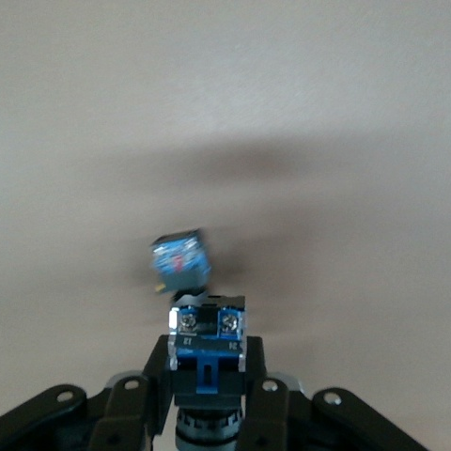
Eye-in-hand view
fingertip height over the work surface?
13.7 cm.

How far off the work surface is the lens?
28.0 cm.

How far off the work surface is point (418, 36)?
0.0 cm.

